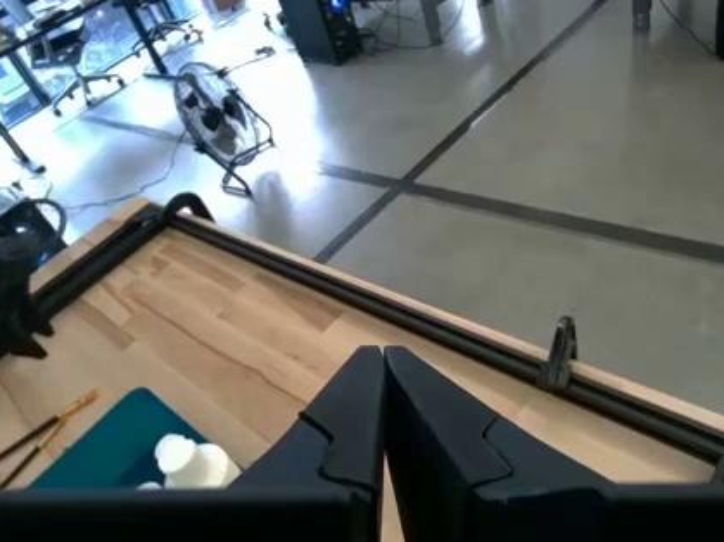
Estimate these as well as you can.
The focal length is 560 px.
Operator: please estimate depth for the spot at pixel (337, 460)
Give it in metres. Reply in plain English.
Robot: Seen from the camera, the spot at pixel (337, 460) lies at a depth of 0.06 m.
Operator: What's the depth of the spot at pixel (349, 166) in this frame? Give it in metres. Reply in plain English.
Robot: The camera is separated from the spot at pixel (349, 166) by 2.66 m.
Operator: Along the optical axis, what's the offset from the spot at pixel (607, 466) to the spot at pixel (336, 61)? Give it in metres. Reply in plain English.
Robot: The spot at pixel (336, 61) is farther from the camera than the spot at pixel (607, 466) by 3.17 m.
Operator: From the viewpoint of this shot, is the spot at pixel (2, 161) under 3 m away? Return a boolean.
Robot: False
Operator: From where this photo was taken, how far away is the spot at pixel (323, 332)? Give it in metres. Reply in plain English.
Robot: The camera is separated from the spot at pixel (323, 332) by 0.65 m.
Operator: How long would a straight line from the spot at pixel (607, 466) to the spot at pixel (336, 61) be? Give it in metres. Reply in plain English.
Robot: The vector from the spot at pixel (607, 466) to the spot at pixel (336, 61) has a length of 3.52 m.
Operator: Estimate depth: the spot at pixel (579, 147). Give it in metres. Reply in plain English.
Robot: The depth of the spot at pixel (579, 147) is 2.24 m.
